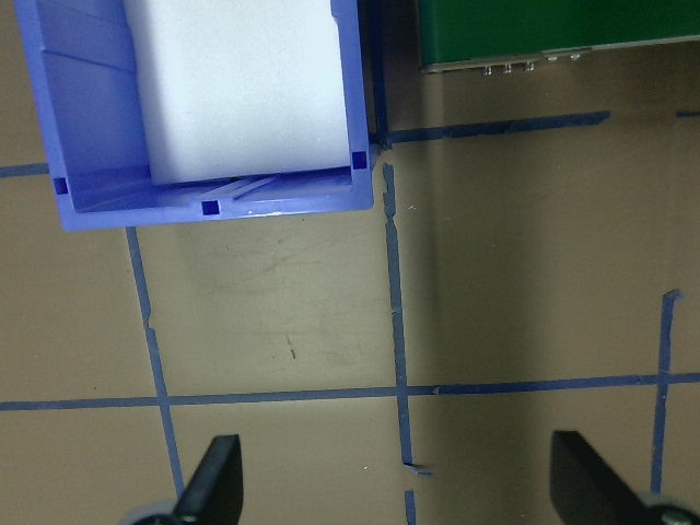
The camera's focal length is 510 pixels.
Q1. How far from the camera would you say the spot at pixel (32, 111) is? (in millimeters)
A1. 417

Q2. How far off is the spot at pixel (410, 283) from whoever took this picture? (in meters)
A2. 0.424

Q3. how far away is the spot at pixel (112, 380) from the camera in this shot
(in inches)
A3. 18.7

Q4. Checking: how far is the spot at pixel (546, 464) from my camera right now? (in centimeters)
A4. 45.5

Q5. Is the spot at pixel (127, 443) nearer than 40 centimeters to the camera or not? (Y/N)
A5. N

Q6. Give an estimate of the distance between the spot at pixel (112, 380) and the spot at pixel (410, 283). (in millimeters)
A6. 293

